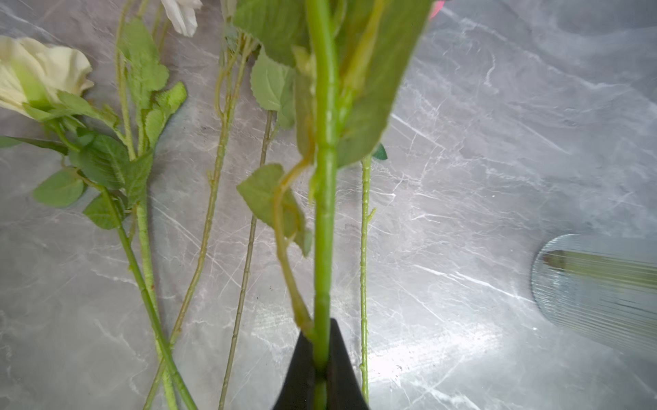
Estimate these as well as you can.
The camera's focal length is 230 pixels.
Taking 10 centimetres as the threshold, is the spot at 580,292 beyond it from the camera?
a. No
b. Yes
b.
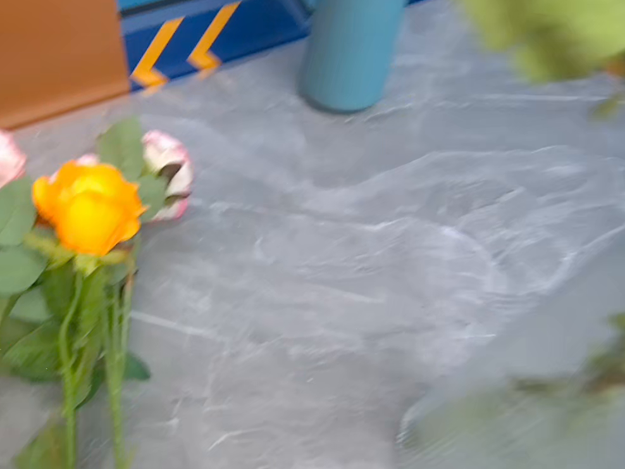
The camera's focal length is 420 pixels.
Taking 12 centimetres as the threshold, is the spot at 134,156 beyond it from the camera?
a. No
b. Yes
b.
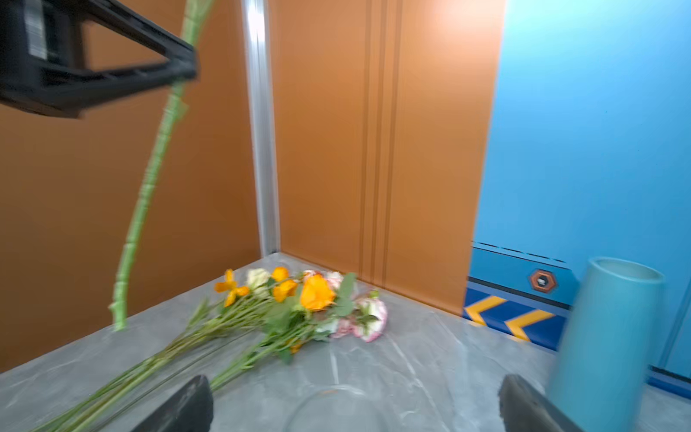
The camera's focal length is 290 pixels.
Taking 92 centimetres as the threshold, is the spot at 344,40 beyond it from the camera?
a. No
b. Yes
a.
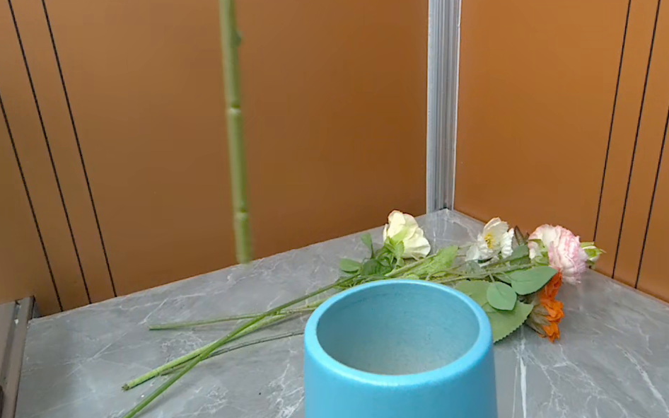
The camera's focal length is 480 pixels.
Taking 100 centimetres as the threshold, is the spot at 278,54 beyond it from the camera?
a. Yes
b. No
b.
